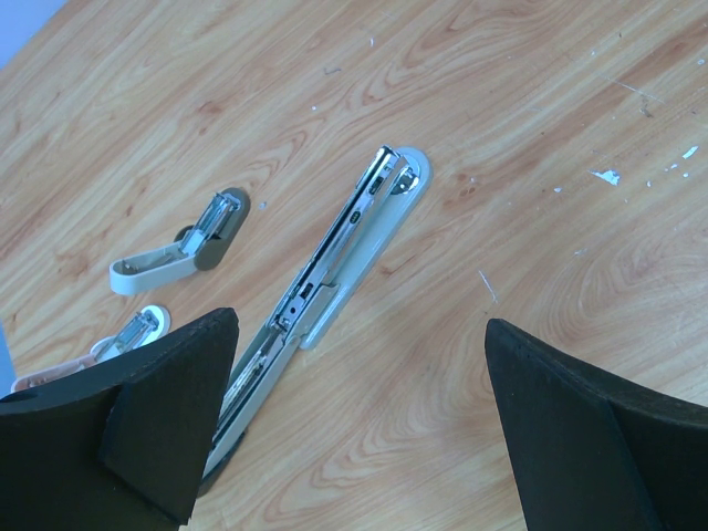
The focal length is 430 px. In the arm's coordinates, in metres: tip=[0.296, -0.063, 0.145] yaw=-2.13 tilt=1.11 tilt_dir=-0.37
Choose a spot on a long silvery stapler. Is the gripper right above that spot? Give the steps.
Long silvery stapler: at (396, 179)
Spot straight below the gripper: (436, 340)
Gap right in the image ≈ -0.020 m
Gap up in the image ≈ 0.100 m
Image right, in the arm's axes = (cos(yaw), sin(yaw)) = (cos(-2.13), sin(-2.13)) = (-0.531, -0.848)
Image up, in the arm's axes = (-sin(yaw), cos(yaw)) = (0.848, -0.531)
Move = gap right * image right + gap up * image up = -0.020 * (-0.531, -0.848) + 0.100 * (0.848, -0.531) = (0.095, -0.036) m
Goal = tip + move = (0.296, -0.063) + (0.095, -0.036) = (0.391, -0.099) m
Length of the move = sqrt(0.095^2 + (-0.036)^2) = 0.102 m
Lined up (within 0.02 m)? 0.102 >= 0.02, so no
